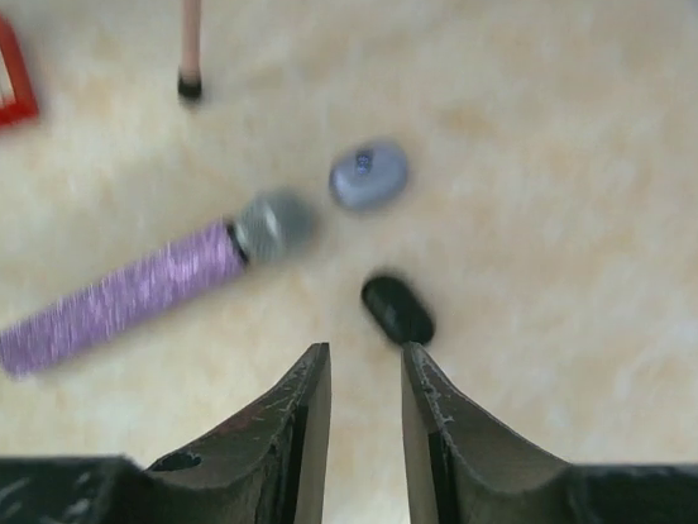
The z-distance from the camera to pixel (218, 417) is forty-one centimetres.
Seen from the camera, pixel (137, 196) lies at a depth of forty-five centimetres.
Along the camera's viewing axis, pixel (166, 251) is forty centimetres out.
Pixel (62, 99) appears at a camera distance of forty-seven centimetres.
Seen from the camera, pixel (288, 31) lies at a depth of forty-eight centimetres.
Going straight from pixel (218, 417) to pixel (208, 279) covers ten centimetres.
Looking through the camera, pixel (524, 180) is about forty-four centimetres away.
